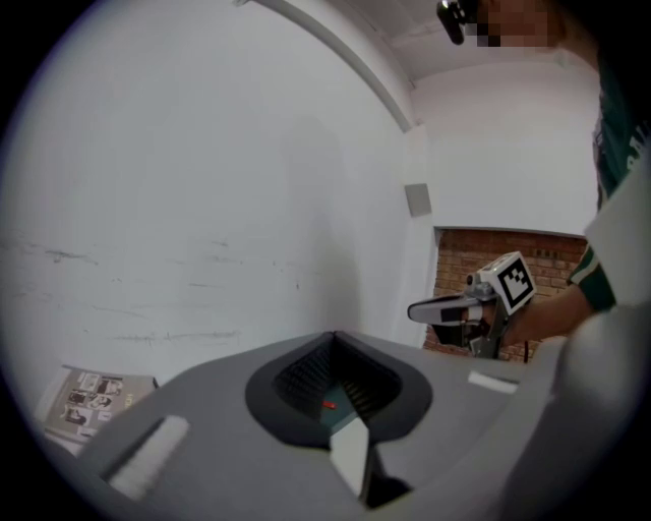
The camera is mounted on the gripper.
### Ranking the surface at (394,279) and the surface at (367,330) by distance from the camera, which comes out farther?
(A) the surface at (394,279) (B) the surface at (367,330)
(A)

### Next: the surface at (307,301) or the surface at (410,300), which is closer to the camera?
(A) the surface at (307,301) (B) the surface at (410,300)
(A)

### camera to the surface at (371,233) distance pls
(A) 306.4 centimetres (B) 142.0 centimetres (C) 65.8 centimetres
(C)

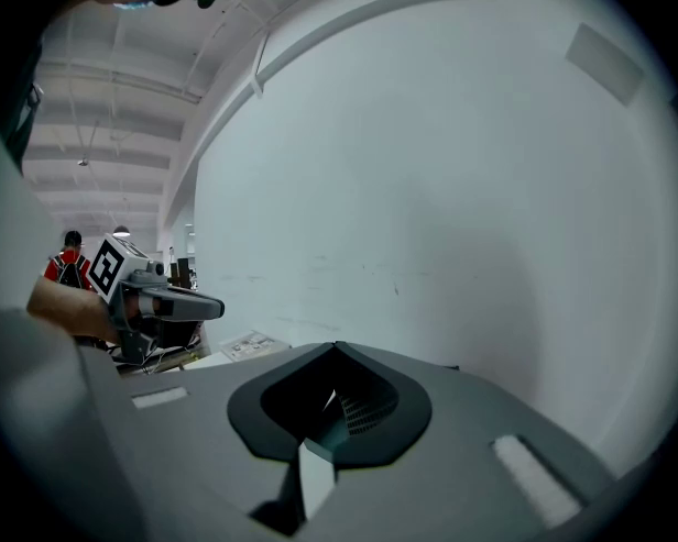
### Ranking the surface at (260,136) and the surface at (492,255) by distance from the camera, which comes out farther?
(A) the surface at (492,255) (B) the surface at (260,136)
(B)

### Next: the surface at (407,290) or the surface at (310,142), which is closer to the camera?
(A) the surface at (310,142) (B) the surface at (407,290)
(B)

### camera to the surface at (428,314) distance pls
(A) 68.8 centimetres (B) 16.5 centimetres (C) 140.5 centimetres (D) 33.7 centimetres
(D)

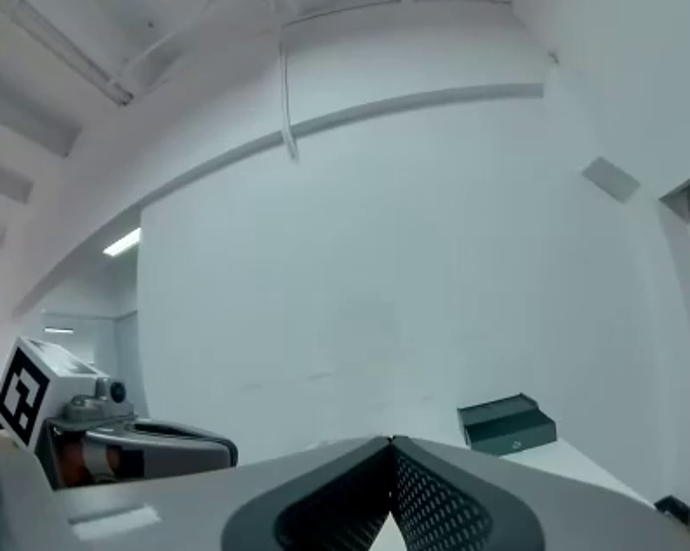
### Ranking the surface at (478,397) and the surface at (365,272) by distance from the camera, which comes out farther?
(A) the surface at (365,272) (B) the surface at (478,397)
(A)

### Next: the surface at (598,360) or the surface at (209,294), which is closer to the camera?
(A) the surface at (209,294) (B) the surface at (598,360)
(B)

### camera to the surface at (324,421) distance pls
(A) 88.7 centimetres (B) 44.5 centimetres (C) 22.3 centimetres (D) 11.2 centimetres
(A)

